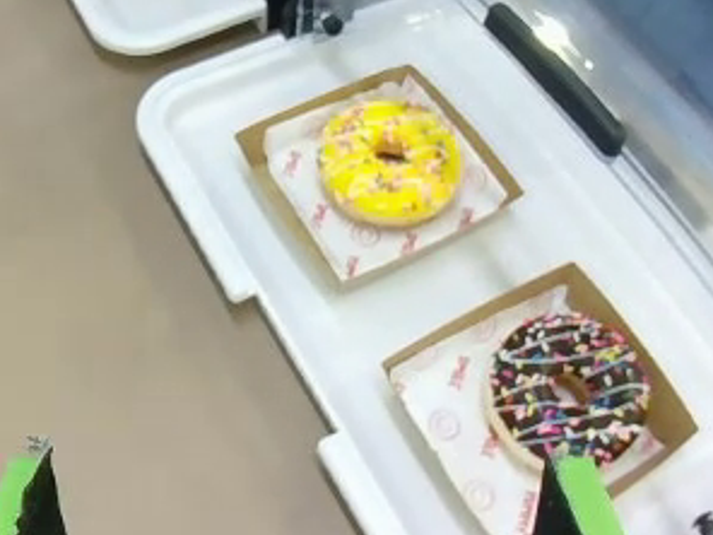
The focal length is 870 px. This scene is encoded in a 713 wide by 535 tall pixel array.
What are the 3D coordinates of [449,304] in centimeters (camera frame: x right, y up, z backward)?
(5.7, -2.3, -53.2)

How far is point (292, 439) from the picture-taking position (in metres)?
0.49

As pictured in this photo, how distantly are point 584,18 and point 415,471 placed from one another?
0.26m

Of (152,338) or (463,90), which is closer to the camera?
(152,338)

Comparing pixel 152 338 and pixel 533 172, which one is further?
pixel 533 172

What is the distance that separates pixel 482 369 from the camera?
50.8 cm

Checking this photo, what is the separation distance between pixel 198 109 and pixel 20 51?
163 mm

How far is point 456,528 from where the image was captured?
46.1 cm

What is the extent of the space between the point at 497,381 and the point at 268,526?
0.482 ft

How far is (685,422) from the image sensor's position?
47.3 cm

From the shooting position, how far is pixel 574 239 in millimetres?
566

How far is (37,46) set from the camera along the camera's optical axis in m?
0.62

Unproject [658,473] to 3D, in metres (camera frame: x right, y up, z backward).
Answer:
(0.177, -0.119, -0.478)

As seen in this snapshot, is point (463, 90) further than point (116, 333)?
Yes

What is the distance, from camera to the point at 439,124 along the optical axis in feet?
1.87

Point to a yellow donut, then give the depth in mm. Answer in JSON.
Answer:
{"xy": [391, 160], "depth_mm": 555}

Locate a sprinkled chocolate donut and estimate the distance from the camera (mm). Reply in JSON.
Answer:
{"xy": [567, 386], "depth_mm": 473}

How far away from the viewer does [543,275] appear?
1.675 ft

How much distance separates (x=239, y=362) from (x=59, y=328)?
0.11m
